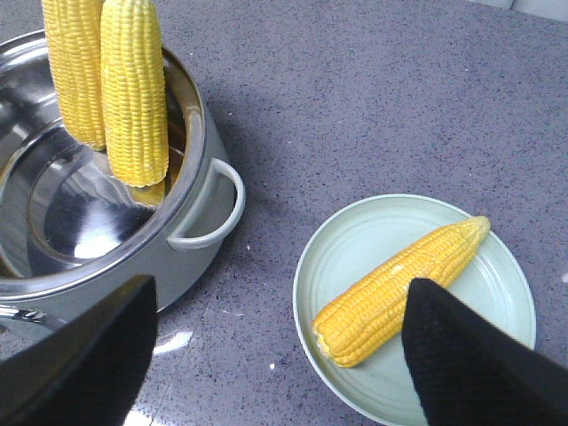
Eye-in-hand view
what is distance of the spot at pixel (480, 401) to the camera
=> 8.1 cm
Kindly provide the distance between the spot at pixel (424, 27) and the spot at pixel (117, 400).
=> 56.1 cm
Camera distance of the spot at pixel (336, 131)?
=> 48.2 cm
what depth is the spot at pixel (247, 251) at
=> 42.3 cm
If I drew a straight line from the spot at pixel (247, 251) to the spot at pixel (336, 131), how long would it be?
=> 16.6 cm
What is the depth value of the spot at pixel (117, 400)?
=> 9.4 cm
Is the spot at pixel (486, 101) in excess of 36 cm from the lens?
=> Yes
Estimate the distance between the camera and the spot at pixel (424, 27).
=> 54.8 cm
